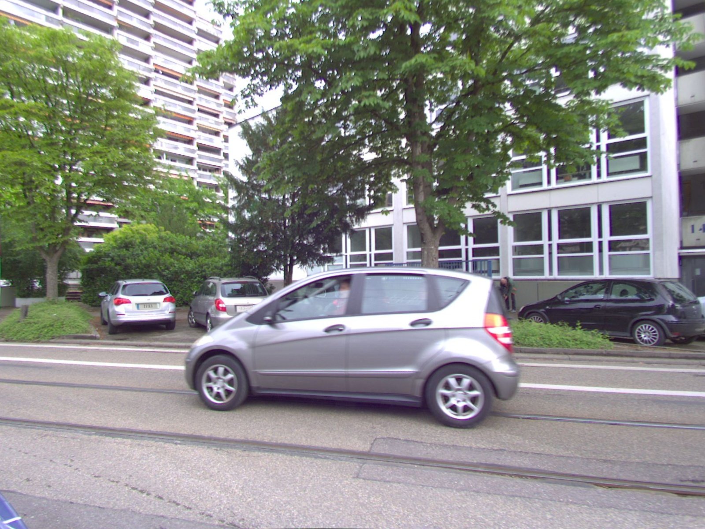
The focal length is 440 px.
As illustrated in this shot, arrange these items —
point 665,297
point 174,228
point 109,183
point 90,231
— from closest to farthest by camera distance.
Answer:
1. point 665,297
2. point 109,183
3. point 174,228
4. point 90,231

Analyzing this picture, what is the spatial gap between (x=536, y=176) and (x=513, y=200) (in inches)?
53.1

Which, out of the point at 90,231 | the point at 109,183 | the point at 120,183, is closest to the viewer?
the point at 120,183

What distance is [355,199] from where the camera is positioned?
590 inches

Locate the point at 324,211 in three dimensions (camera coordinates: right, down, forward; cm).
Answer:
(-97, -176, 1503)

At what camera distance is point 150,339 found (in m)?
10.9

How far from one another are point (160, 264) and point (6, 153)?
7743 mm

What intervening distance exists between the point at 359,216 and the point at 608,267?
9.80 meters

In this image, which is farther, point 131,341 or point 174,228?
point 174,228

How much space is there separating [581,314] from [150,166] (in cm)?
1535

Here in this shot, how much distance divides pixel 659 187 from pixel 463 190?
9.39 m

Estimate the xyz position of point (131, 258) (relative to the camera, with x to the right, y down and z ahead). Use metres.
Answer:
(-10.18, -0.30, 19.65)

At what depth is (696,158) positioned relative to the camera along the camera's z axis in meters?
22.3

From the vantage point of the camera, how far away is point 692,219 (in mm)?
22422

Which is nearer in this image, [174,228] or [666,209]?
[666,209]

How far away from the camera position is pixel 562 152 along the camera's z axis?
477 inches

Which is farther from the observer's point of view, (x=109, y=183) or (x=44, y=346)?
(x=109, y=183)

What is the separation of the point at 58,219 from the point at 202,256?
6997 mm

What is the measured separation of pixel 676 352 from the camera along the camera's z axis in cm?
797

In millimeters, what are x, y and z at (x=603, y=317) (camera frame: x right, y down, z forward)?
(2320, 478, 4234)

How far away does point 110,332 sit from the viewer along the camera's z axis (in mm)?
11657

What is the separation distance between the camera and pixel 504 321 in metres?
4.19

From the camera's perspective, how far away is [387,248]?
28929 millimetres
